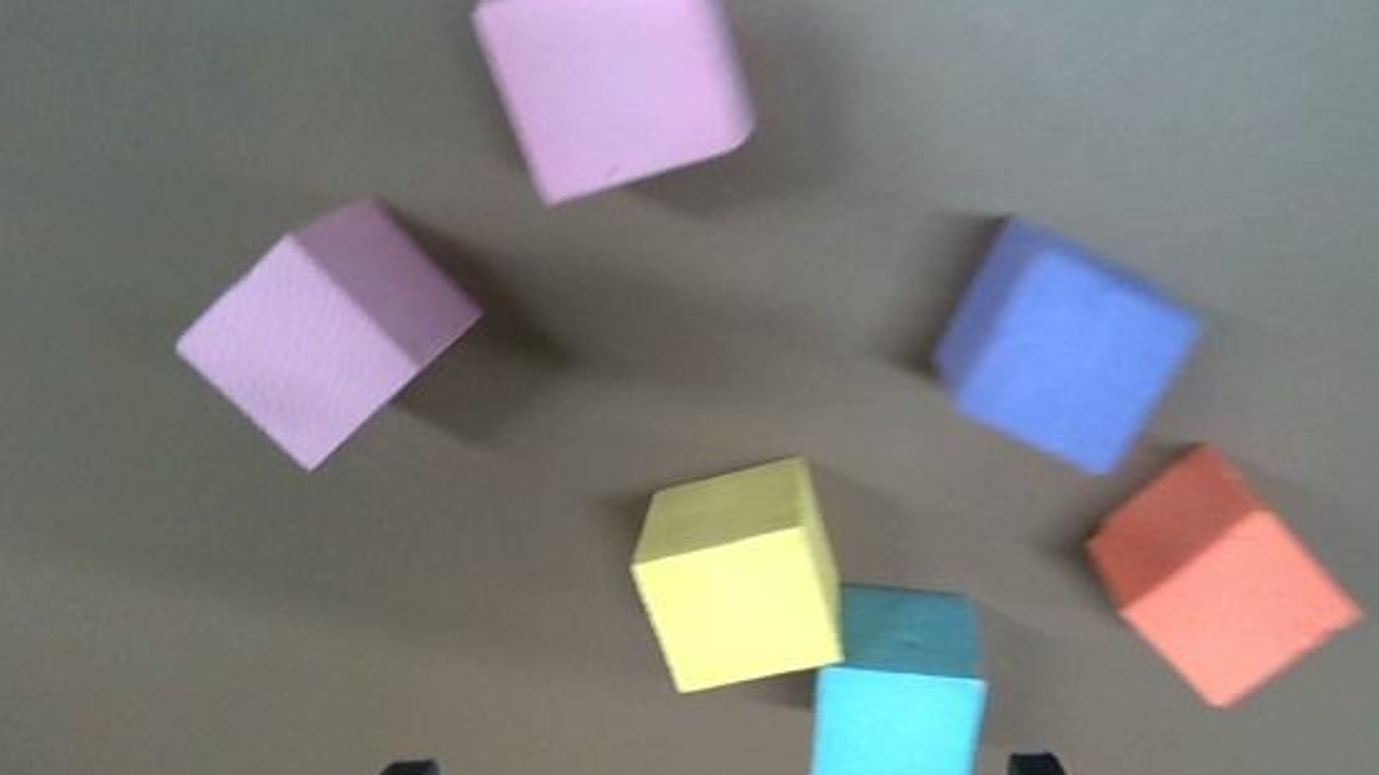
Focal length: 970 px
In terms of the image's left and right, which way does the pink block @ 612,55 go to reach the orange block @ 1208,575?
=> right
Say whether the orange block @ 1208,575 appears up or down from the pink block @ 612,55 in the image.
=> down
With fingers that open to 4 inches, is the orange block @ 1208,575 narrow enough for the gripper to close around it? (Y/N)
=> Y
